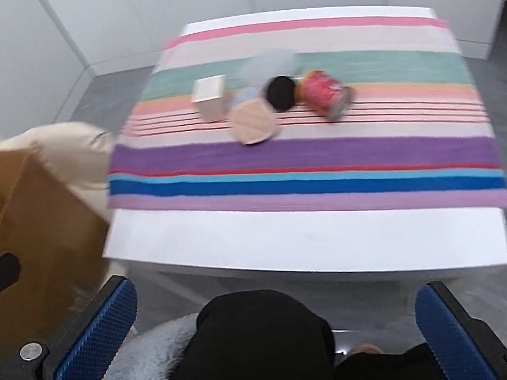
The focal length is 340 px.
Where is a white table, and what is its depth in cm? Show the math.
Pixel: (305, 237)
Opposite edges: (307, 211), (308, 272)
Size in the image = √((308 - 307)² + (272 - 211)²) = 61 px
True size ≈ 7.6 cm
Distance from the camera = focal length × true size / size in the image = 340 × 7.6 / 61 = 42.4 cm
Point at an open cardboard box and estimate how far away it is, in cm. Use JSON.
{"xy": [0, 223], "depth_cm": 27.7}
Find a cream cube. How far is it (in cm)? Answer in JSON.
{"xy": [210, 98], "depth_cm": 47.2}
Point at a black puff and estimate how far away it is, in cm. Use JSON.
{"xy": [282, 92], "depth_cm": 47.9}
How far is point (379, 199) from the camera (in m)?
0.40
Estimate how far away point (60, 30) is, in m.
1.18
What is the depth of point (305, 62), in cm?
54.8
